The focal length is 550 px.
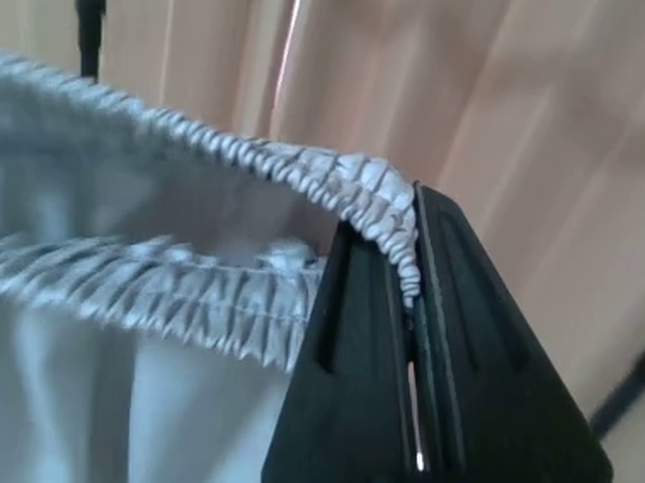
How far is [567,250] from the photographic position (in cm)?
73.7

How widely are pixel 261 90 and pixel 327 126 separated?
0.371 feet

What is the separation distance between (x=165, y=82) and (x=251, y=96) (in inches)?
5.18

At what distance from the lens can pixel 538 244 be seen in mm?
748

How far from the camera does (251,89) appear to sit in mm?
835

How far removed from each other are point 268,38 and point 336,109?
0.135 m

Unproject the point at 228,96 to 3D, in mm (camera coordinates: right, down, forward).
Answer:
(-143, -226, 863)

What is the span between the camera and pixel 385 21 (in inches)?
27.01

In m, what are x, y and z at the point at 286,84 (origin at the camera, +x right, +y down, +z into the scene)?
(-0.048, -0.219, 0.769)

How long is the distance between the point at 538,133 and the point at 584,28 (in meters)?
0.134

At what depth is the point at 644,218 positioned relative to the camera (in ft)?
2.213

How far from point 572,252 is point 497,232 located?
0.340 ft

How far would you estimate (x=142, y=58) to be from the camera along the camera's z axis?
868 millimetres

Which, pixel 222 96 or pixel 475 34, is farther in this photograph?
pixel 222 96

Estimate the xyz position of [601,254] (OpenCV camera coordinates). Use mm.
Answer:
(377, 17, 723)

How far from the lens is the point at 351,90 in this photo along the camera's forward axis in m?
0.762

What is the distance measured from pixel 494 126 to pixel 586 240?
0.198 m

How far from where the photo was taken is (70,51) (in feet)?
2.997

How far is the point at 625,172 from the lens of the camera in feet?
2.139
